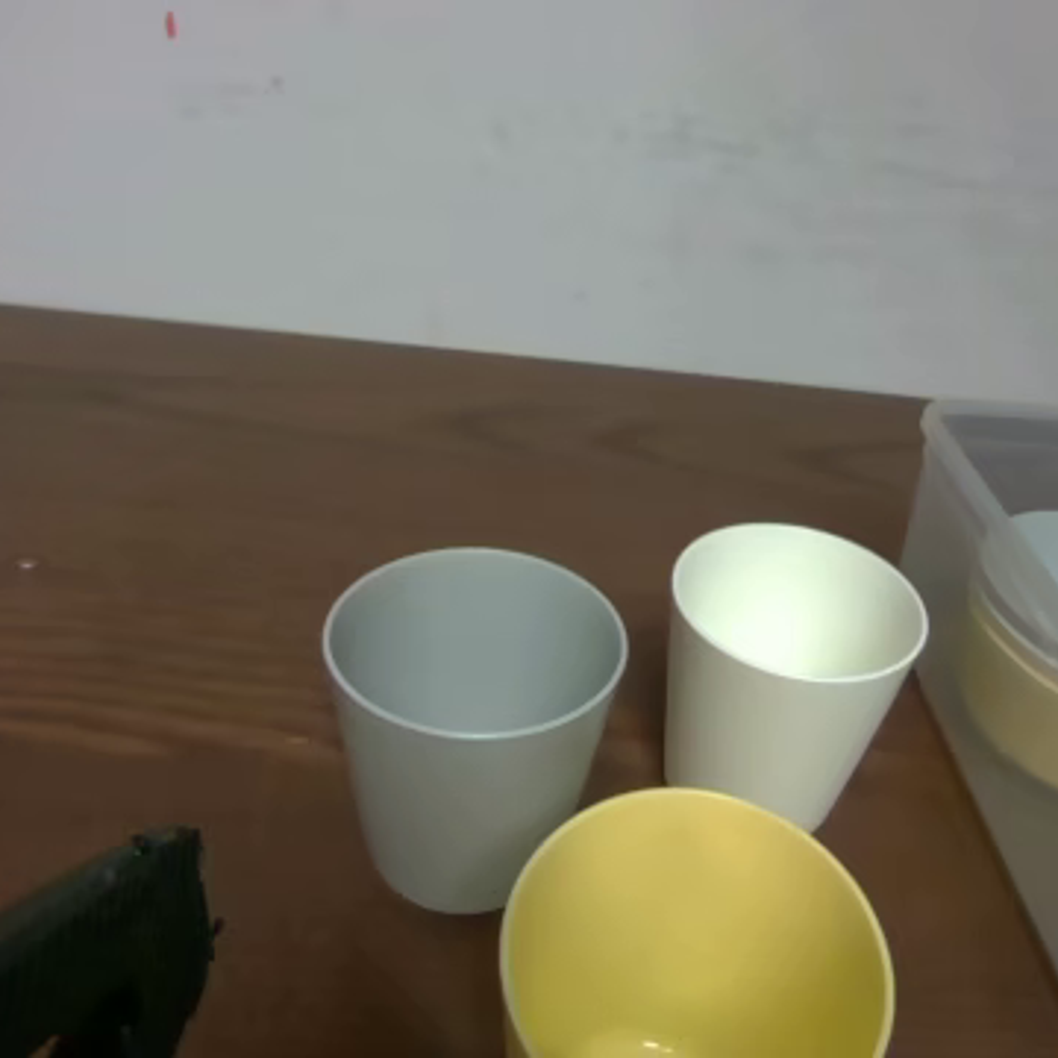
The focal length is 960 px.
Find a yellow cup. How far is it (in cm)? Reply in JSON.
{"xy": [692, 941], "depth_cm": 22.6}
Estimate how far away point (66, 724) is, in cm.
31.1
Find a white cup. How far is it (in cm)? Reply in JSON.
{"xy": [797, 612], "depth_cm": 32.1}
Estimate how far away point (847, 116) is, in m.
0.527
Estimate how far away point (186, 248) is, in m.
0.555
